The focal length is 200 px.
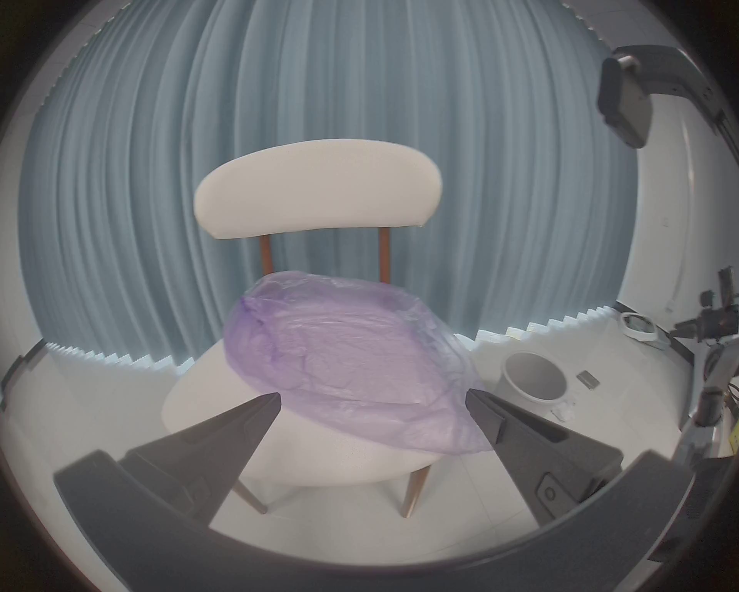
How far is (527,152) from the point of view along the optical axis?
605mm

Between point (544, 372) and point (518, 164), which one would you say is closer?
point (544, 372)

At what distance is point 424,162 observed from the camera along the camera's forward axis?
0.32 meters

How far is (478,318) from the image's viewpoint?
0.87 metres

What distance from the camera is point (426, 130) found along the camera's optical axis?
0.54 metres

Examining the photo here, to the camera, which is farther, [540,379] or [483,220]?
[483,220]

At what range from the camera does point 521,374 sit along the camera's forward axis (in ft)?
1.80

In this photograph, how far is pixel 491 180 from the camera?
654 mm

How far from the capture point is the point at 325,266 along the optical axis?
26.72 inches

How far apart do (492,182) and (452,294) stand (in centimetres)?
48.9

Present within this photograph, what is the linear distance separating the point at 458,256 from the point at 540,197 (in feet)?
1.95

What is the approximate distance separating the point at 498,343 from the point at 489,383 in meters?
0.33

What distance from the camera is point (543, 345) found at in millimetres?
920

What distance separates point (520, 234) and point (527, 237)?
0.111 ft

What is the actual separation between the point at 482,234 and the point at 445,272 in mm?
247

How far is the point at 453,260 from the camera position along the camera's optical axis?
2.371ft

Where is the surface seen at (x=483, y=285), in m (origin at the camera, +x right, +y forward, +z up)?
(0.510, 0.814, 0.050)

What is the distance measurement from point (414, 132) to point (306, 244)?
510 mm

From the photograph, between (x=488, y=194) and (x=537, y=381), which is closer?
(x=537, y=381)

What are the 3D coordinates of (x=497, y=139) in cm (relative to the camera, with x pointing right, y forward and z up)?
(50.3, 56.9, 61.5)

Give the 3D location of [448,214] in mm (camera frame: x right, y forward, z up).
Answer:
(293, 679, 304)
